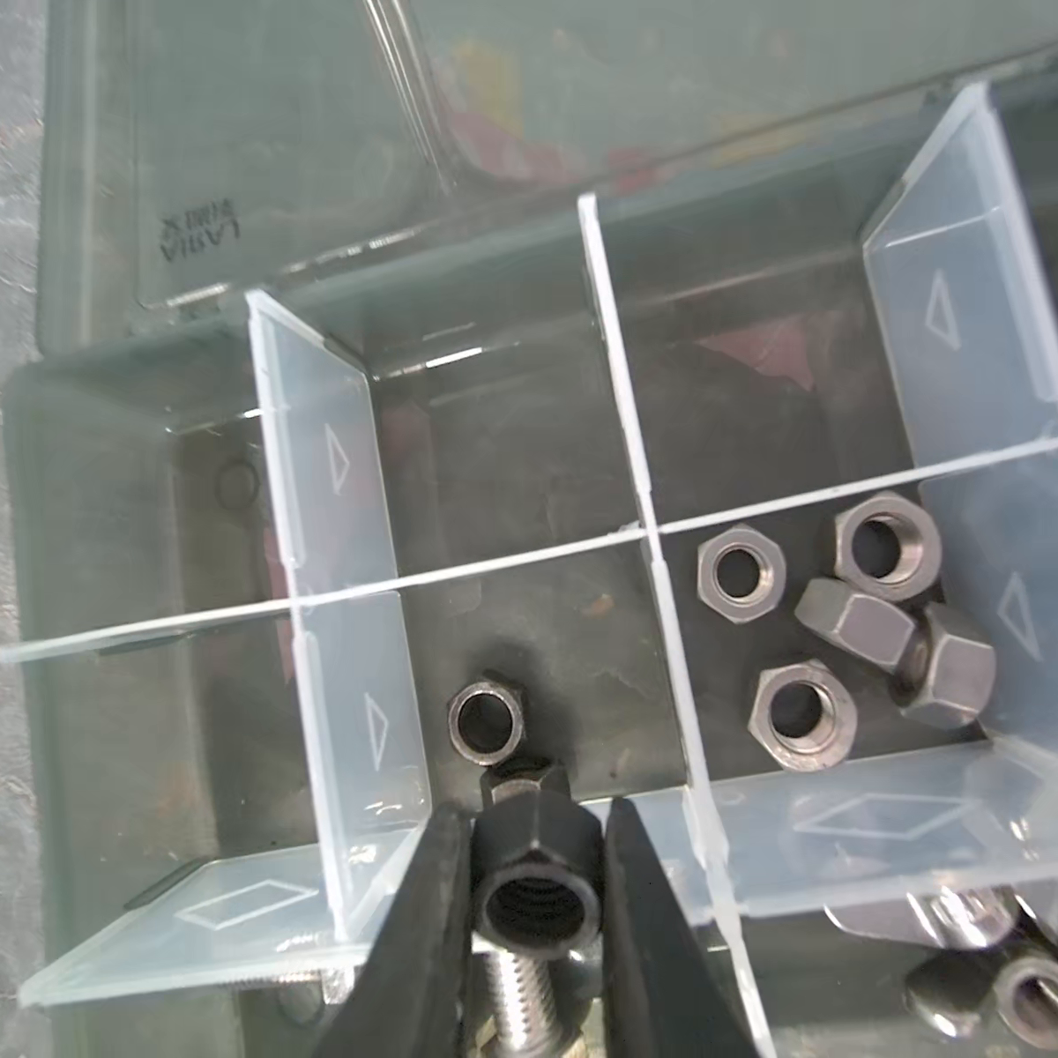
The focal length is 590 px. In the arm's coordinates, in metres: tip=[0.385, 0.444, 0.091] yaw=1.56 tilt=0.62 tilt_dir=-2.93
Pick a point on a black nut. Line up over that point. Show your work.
Black nut: pixel (537, 902)
Spot straight below the gripper: (530, 845)
Error right in the picture ≈ 0.002 m
Error up in the picture ≈ -0.005 m
Picture right, in the arm's axes = (cos(yaw), sin(yaw)) = (cos(1.56), sin(1.56)) = (0.011, 1.000)
Picture up, in the arm's axes = (-sin(yaw), cos(yaw)) = (-1.000, 0.011)
Move = error right × picture right + error up × picture up = 0.002 × (0.011, 1.000) + (-0.005) × (-1.000, 0.011) = (0.005, 0.002) m
Target = tip + move = (0.385, 0.444) + (0.005, 0.002) = (0.390, 0.446) m
Length of the move = √(0.005² + 0.002²) = 0.005 m
Lined up before moving (within 0.02 m)? 0.005 < 0.02, so yes
